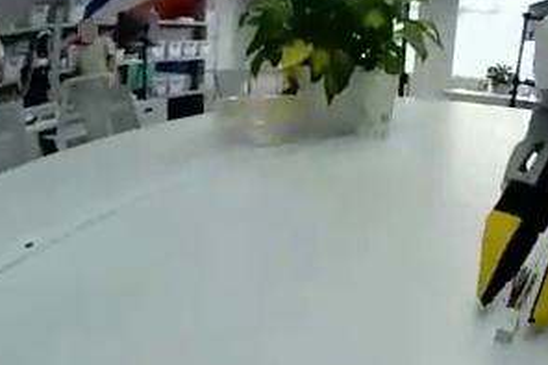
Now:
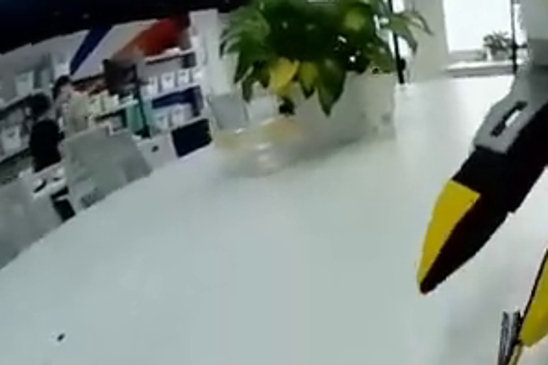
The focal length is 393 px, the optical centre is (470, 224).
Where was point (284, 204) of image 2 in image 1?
[273, 172]
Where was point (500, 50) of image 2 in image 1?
[502, 84]
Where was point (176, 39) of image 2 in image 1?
[192, 9]
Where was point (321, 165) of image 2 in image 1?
[314, 148]
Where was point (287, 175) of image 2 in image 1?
[280, 152]
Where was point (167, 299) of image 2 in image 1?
[146, 228]
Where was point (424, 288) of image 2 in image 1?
moved
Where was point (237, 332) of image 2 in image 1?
[211, 264]
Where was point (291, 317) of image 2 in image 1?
[266, 260]
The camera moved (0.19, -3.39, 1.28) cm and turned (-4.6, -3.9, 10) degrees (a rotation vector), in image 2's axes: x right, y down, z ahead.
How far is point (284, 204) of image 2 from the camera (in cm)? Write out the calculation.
Match in image 1: (273, 172)
Lens distortion: too large to triangulate
Depth ≈ 42.1 cm
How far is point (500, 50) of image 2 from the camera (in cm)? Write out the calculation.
Match in image 1: (502, 84)
Lens distortion: too large to triangulate
Depth ≈ 371.8 cm
